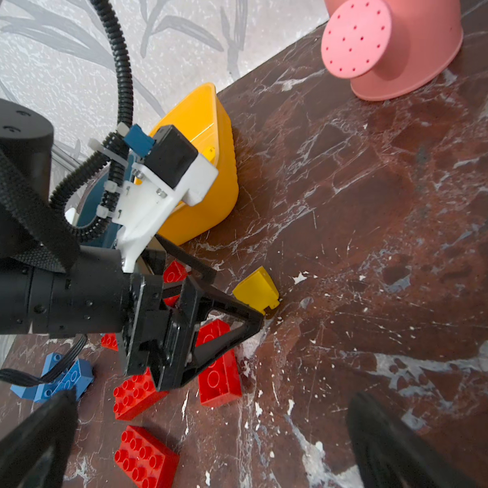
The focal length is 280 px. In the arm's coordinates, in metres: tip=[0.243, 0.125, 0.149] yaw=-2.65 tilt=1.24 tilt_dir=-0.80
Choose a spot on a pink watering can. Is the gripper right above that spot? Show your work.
Pink watering can: pixel (403, 55)
Where the gripper would land: (340, 437)
Offset right in the picture ≈ 0.146 m
Offset up in the picture ≈ 0.252 m
Picture right, in the arm's axes = (cos(yaw), sin(yaw)) = (cos(-2.65), sin(-2.65)) = (-0.882, -0.472)
Picture up, in the arm's axes = (-sin(yaw), cos(yaw)) = (0.472, -0.882)
Move = offset right · picture right + offset up · picture up = 0.146 · (-0.882, -0.472) + 0.252 · (0.472, -0.882) = (-0.010, -0.291) m
Target = tip + move = (0.243, 0.125) + (-0.010, -0.291) = (0.233, -0.166) m
Distance to move = √((-0.010)² + (-0.291)²) = 0.291 m
Lined up (within 0.02 m)? 0.291 ≥ 0.02, so no
